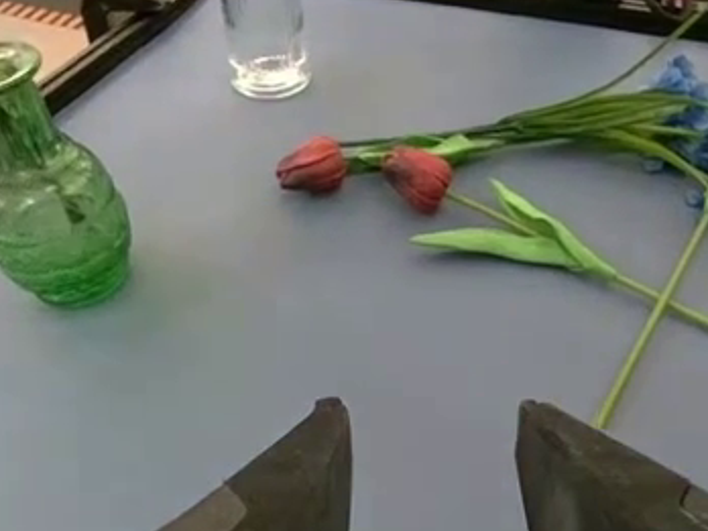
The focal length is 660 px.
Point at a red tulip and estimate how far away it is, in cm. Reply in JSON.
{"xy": [314, 167], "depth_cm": 42.0}
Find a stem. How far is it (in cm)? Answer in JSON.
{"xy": [706, 218], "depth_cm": 40.0}
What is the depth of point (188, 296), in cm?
37.9
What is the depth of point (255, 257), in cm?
40.0
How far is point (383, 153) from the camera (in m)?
0.431
